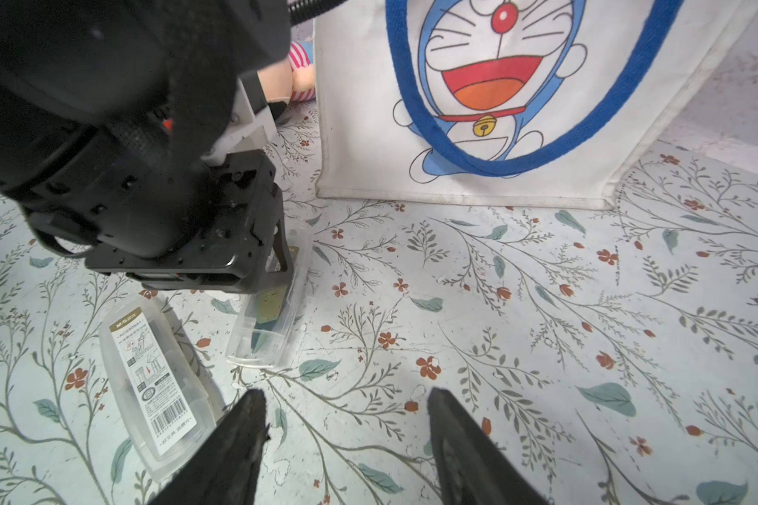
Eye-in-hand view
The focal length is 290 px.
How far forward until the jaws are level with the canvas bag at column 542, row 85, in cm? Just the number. 20.9
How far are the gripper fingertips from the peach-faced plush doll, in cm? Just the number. 39.9
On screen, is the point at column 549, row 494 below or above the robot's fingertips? below
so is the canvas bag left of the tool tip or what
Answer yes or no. no
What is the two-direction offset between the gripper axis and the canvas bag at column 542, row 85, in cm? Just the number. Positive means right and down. 16.2, -9.2
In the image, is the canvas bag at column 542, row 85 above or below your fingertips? above
